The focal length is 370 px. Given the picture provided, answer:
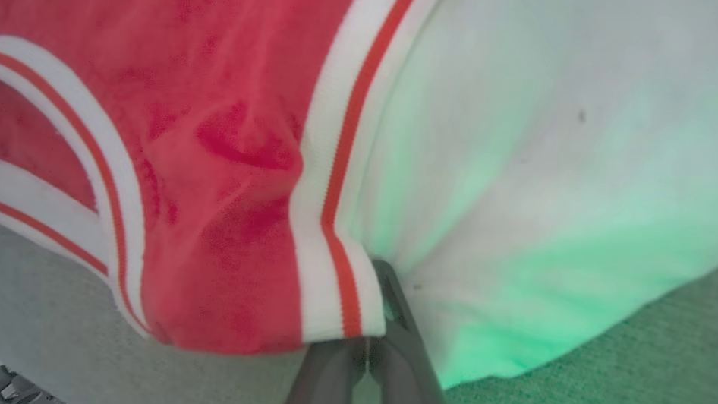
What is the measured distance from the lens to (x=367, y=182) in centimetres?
8.6

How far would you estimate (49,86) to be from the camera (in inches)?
4.10

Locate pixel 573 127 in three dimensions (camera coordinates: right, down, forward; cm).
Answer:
(4.2, -1.5, 7.3)

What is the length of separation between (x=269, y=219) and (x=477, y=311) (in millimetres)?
49

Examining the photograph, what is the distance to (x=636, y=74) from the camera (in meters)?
0.069

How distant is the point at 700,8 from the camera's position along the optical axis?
66mm

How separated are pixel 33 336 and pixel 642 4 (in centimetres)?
19.2

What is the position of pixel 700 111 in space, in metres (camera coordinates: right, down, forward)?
(0.063, -0.017, 0.067)

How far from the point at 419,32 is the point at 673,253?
6.7cm

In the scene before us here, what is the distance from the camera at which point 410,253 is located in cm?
8.5

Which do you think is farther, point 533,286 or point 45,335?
point 45,335

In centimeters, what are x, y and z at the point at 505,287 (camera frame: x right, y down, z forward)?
(3.0, 1.8, 7.6)

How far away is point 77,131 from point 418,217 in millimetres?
94

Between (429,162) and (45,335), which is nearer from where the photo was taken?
(429,162)

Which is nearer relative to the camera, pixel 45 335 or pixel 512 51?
pixel 512 51

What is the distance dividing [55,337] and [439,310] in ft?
0.416

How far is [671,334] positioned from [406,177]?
6.5cm

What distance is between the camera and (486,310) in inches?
3.05

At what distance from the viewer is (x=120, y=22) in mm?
98

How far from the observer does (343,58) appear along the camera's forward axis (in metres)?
0.081

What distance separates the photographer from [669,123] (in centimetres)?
6.8
